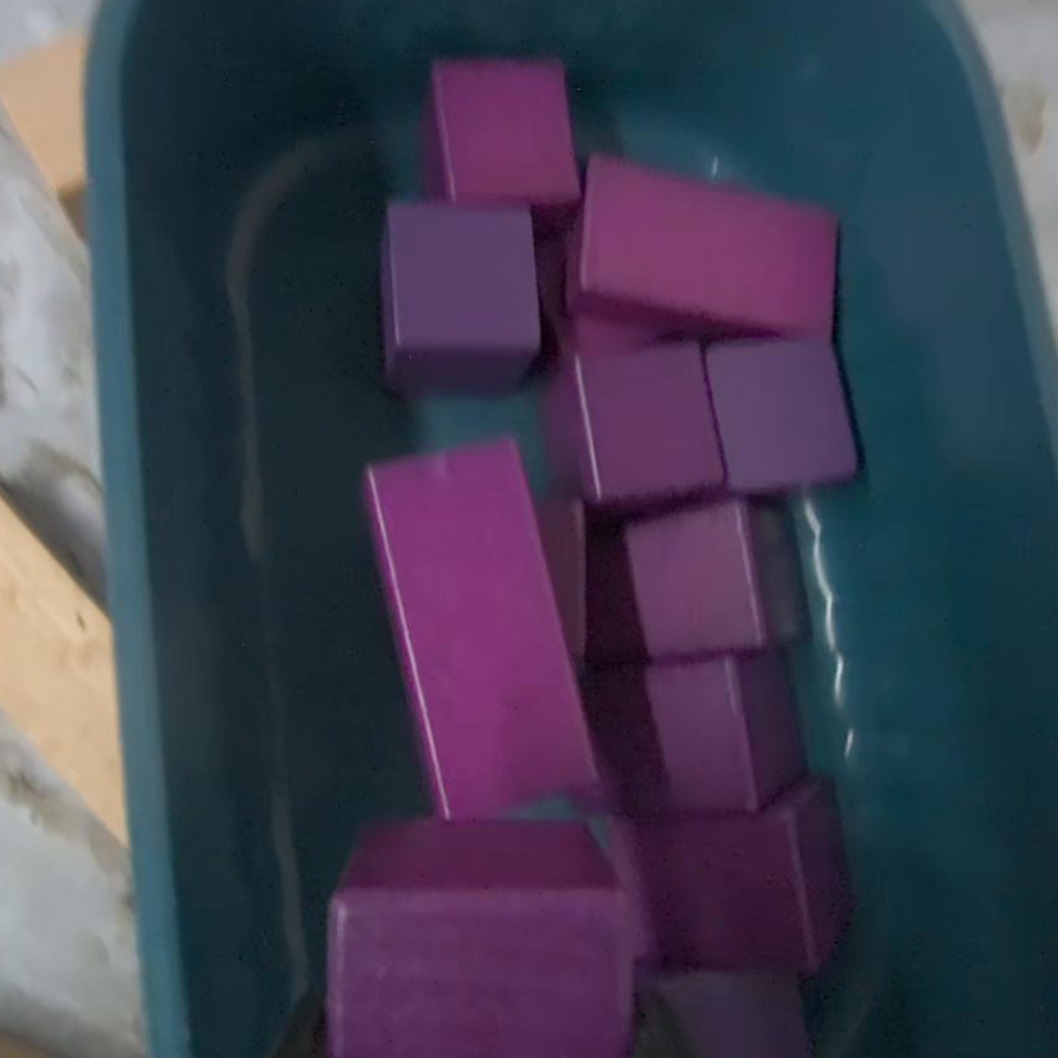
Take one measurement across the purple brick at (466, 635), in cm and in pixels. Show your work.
Physical span ≈ 2.9 cm
Edges: (398, 651), (557, 615)
Span in the image = √((557 - 398)² + (651 - 615)²) = 163 px
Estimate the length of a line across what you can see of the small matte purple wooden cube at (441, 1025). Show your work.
Physical span ≈ 2.9 cm
Edges: (327, 1025), (630, 1025)
Span in the image = 630 - 327 = 303 px
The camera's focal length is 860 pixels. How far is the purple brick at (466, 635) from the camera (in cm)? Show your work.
Depth = focal length × physical span / span in the image = 860 × 2.9 / 163 = 15.3 cm
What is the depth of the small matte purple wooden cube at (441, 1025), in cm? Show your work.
Depth = focal length × physical span / span in the image = 860 × 2.9 / 303 = 8.2 cm
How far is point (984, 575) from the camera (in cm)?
17.1
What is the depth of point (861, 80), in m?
0.182
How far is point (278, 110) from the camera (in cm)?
18.6
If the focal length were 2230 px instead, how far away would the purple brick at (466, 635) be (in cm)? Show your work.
Depth = focal length × physical span / span in the image = 2230 × 2.9 / 163 = 39.7 cm
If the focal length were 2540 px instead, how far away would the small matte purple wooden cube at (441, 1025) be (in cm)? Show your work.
Depth = focal length × physical span / span in the image = 2540 × 2.9 / 303 = 24.3 cm
